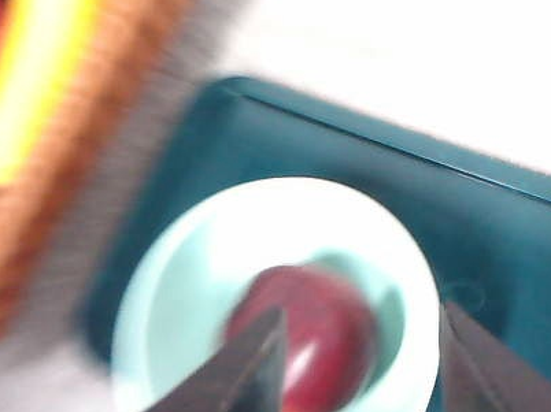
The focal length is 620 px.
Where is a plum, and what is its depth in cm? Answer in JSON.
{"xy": [309, 342], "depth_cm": 22.5}
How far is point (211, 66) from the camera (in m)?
0.337
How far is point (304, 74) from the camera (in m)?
0.322
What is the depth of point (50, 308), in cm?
31.5
